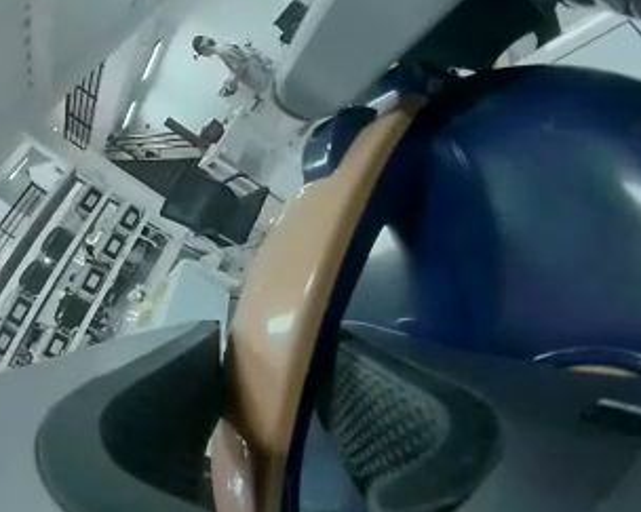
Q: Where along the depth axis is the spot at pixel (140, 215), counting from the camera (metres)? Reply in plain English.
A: Relative to the camera, the spot at pixel (140, 215) sits at a depth of 2.691 metres.
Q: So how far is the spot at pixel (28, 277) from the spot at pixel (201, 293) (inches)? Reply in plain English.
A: The straight-line distance between the spot at pixel (28, 277) and the spot at pixel (201, 293) is 60.5 inches.
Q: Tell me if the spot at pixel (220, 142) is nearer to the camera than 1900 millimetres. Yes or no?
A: No.
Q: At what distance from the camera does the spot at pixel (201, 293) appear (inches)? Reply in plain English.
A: The spot at pixel (201, 293) has a depth from the camera of 84.0 inches.
